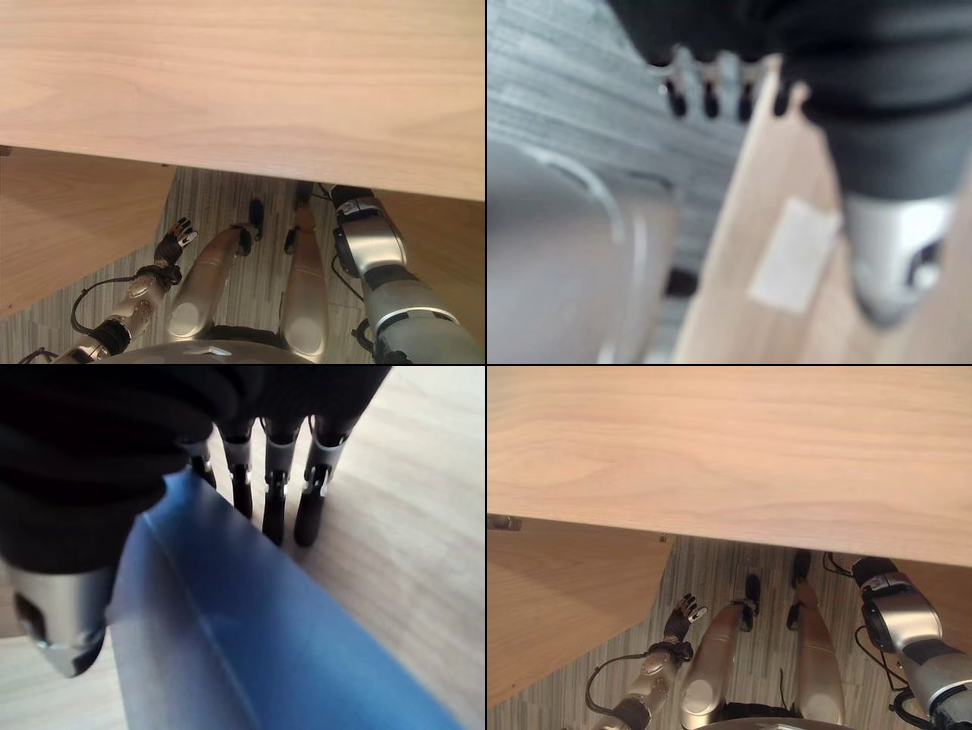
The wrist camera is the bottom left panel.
lens-to-pixel (x=468, y=439) distance (cm):
15.2
distance from camera to pixel (x=396, y=688) (cm):
6.4
closest to lens, pixel (x=393, y=441) or pixel (x=353, y=555):
pixel (x=353, y=555)
far object pixel (x=259, y=540) vs pixel (x=398, y=457):
pixel (x=398, y=457)
